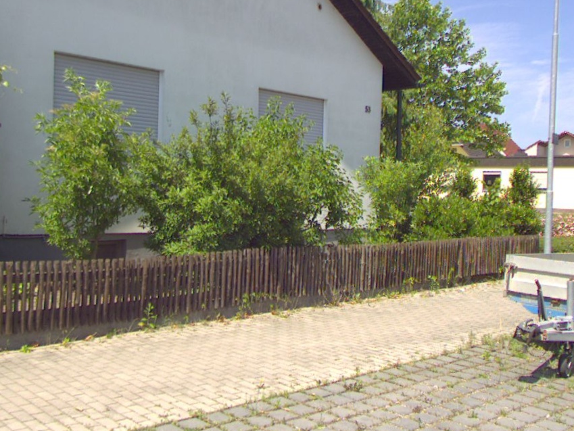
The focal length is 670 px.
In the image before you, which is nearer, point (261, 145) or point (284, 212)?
point (284, 212)

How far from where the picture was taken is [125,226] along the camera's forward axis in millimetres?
9903

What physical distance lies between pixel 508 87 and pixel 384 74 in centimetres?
1895

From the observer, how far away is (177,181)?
27.8 ft

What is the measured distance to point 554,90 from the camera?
13721mm

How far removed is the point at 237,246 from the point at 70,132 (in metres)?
2.29

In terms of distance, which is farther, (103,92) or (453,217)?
(453,217)

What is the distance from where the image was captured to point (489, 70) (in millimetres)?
32722

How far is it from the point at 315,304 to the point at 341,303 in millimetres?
428

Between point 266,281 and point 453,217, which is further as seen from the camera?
point 453,217

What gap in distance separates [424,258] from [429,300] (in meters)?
1.04

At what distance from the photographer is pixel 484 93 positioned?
30.6 m

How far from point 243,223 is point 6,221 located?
10.6ft

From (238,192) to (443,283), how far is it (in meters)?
4.56

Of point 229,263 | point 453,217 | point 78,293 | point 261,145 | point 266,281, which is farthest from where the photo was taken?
point 453,217

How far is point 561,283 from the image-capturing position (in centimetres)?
677

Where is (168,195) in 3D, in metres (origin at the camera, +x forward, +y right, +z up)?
(8.22, -1.49, 0.24)

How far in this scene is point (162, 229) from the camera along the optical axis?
8.31 m

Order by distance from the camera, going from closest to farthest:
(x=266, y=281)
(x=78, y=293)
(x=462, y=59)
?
1. (x=78, y=293)
2. (x=266, y=281)
3. (x=462, y=59)

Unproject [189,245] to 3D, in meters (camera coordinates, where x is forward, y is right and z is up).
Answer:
(8.00, -1.18, -0.34)

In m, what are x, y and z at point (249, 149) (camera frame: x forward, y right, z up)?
(7.99, -0.47, 0.76)

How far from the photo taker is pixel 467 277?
1153 cm

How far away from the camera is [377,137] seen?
17.8 m
